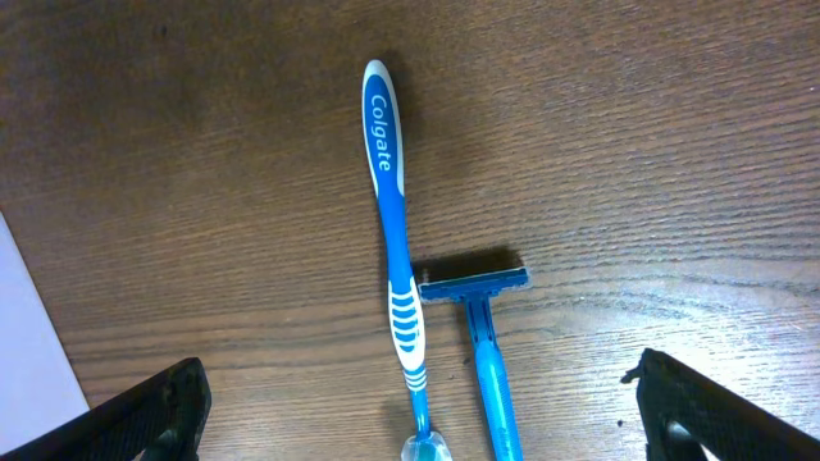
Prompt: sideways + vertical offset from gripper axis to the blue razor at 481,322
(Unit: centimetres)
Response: It's 2.7cm right and 2.4cm down in the gripper's frame.

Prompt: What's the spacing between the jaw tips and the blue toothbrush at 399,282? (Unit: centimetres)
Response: Around 6.5cm, I'd say.

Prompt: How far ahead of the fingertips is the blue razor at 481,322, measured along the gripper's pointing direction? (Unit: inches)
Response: The blue razor at 481,322: 2.1in.

